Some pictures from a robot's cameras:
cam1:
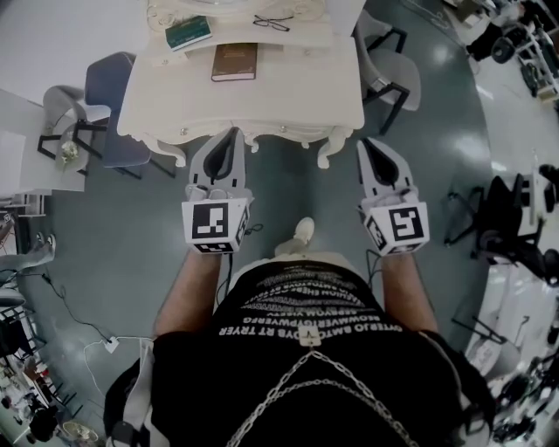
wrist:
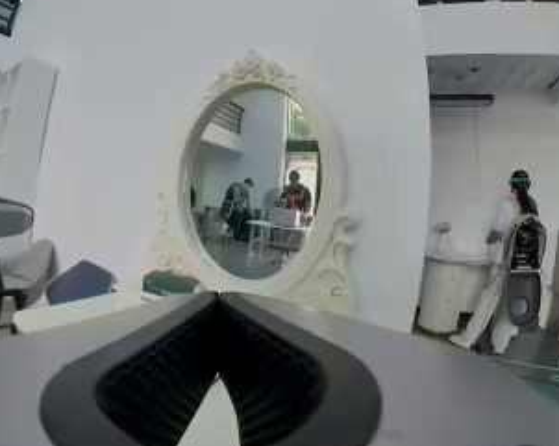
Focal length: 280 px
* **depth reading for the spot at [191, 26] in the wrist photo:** 84 centimeters
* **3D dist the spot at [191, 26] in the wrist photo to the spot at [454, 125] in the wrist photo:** 303 centimeters
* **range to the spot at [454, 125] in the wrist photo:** 281 centimeters
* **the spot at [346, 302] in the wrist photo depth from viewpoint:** 69 centimeters
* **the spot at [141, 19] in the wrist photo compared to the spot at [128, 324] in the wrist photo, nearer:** The spot at [128, 324] in the wrist photo
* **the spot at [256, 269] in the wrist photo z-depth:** 82 centimeters
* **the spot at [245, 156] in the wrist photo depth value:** 82 centimeters
